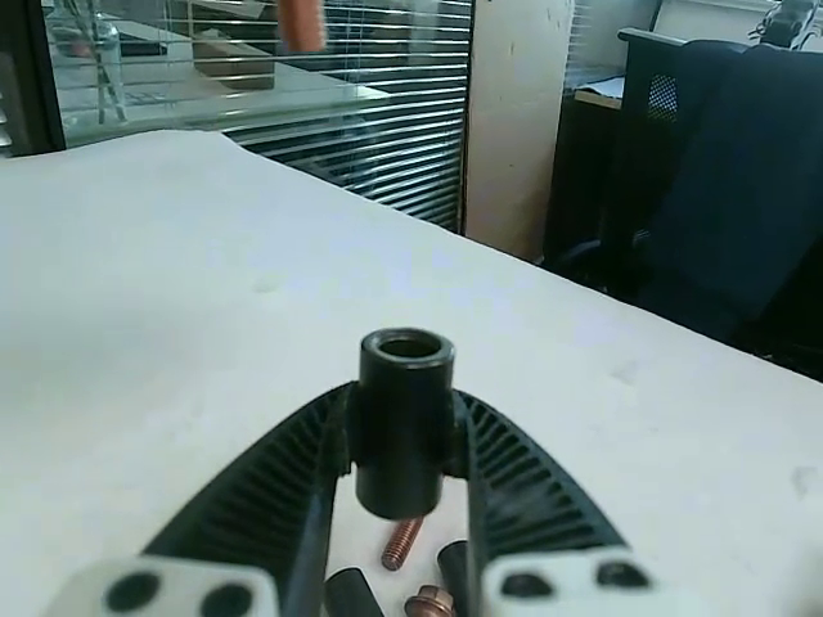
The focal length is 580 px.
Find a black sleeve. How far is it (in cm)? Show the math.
Position in the image: (404, 418)
Edges: (400, 328), (400, 519)
Size in the image = 519 - 328 = 191 px
Physical size ≈ 4.2 cm
Distance from the camera = focal length * physical size / size in the image = 580 * 4.2 / 191 = 12.8 cm
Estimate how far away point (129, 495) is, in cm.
25.3
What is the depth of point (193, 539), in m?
0.084
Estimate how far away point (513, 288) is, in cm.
46.0
